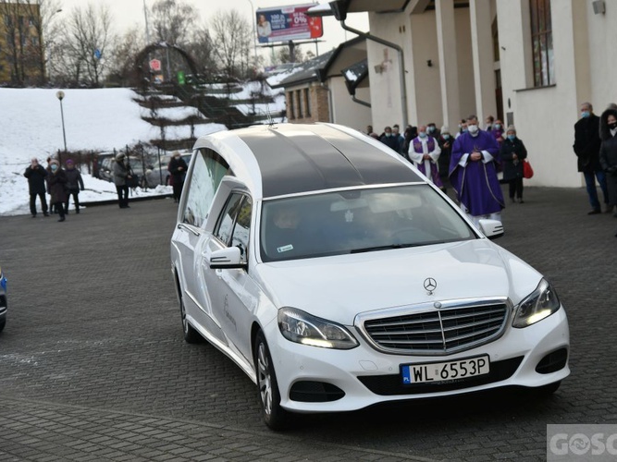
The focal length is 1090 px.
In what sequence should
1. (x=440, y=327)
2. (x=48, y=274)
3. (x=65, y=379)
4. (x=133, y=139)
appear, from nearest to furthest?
(x=440, y=327) → (x=65, y=379) → (x=48, y=274) → (x=133, y=139)

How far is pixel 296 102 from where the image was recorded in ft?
234

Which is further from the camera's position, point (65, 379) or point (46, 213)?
point (46, 213)

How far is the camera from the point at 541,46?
88.6 feet

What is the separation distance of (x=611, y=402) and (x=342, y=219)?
214 centimetres

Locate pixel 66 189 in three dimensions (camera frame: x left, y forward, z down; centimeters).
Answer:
(740, 3334, -126)

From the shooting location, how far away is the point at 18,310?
44.1 ft

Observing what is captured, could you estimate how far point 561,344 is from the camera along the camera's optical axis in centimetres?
638

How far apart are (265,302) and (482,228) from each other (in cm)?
198

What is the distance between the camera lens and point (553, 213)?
64.4 ft

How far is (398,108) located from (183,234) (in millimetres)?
31198

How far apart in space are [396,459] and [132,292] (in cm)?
902

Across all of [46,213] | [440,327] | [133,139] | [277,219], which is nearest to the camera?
[440,327]

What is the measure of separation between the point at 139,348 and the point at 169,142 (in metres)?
63.6

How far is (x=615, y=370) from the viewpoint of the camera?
737 cm

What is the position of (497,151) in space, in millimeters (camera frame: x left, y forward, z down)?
(-2877, 16605, -1206)

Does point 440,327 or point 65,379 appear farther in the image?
point 65,379

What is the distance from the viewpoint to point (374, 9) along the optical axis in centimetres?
3839

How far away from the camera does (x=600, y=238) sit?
49.7 feet

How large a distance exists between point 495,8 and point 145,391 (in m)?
29.2

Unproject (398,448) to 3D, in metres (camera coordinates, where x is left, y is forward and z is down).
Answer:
(-0.49, 5.94, 1.19)

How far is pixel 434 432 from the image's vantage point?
244 inches

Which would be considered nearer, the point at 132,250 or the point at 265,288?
the point at 265,288
